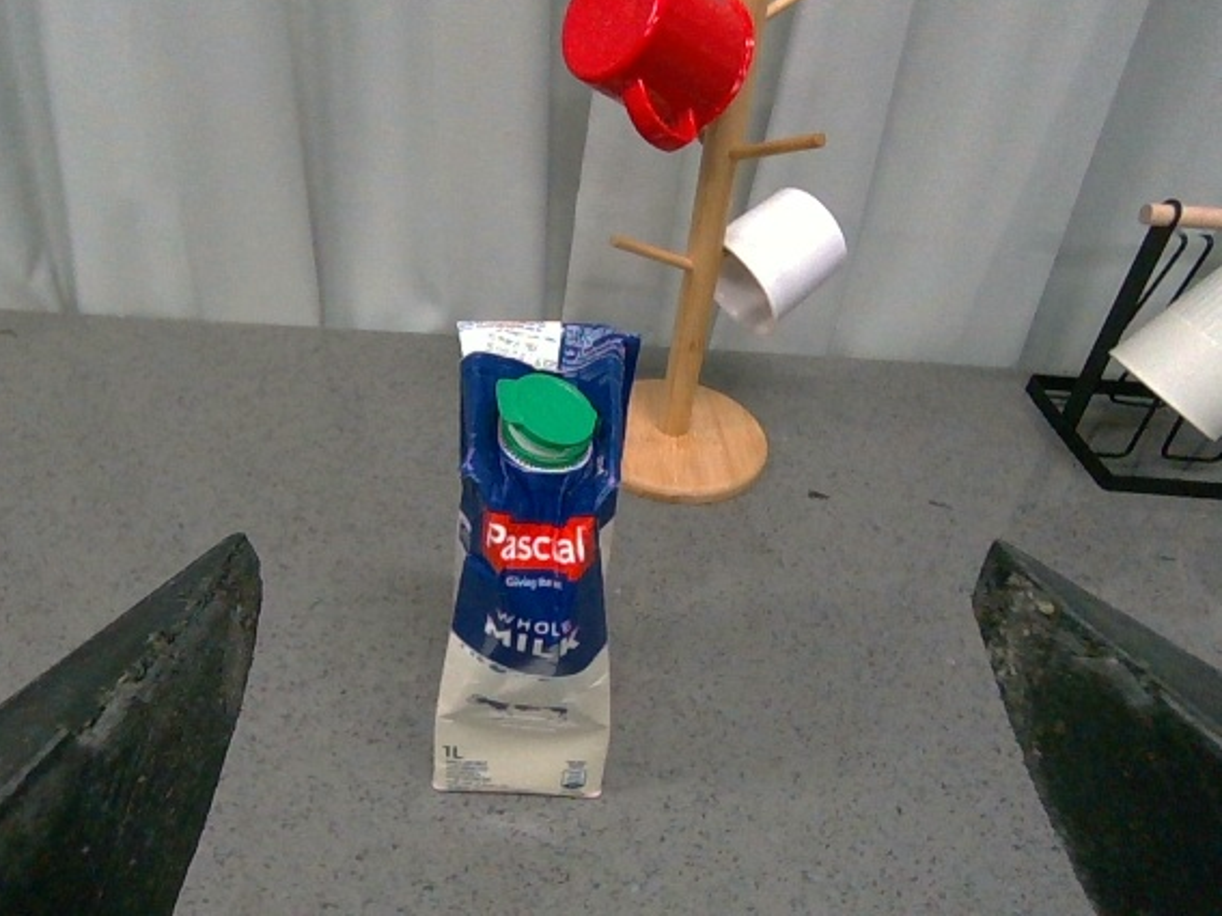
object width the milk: 49 mm
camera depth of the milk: 282 mm
